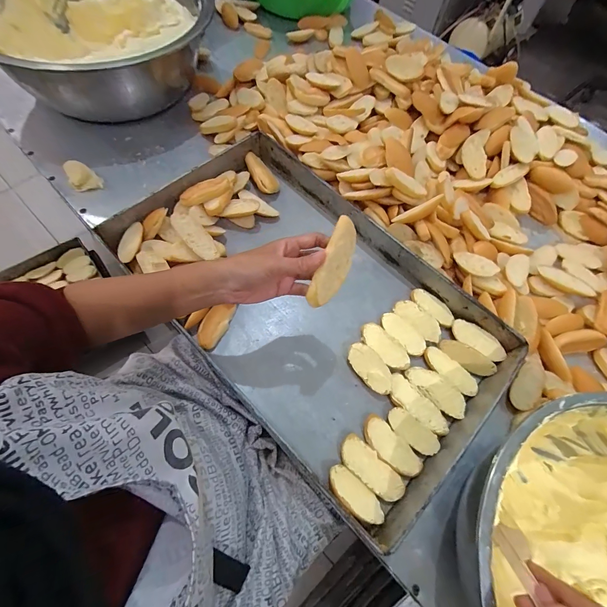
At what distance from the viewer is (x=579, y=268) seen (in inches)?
24.42

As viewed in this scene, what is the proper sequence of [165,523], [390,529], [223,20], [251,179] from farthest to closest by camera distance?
[223,20] → [251,179] → [390,529] → [165,523]

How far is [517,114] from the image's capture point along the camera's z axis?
2.257ft

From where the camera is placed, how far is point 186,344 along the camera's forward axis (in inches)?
21.22

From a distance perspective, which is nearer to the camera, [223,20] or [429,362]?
[429,362]

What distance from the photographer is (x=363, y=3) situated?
36.63 inches

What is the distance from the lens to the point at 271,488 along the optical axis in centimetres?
43.8

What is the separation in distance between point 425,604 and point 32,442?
462mm

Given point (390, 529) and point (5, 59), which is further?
point (5, 59)

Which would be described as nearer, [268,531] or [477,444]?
[268,531]

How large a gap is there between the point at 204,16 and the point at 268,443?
79.2 cm

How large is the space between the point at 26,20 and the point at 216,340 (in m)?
0.847

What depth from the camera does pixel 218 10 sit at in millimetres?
856

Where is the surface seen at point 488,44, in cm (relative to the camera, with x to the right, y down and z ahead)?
(105.4, -147.5, 178.4)

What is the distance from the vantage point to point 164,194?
21.45 inches

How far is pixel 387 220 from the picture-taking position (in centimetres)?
55.9

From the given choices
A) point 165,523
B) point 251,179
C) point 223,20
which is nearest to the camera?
point 165,523

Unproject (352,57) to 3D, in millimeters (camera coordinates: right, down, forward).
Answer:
(111, -553, 704)

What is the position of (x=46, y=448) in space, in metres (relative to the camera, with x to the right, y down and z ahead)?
(-0.160, 0.091, 0.196)

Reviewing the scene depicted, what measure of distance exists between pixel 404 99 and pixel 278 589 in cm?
92.0

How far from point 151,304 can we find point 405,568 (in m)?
0.461

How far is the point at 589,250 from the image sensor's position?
61.7 centimetres

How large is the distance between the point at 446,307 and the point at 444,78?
562mm
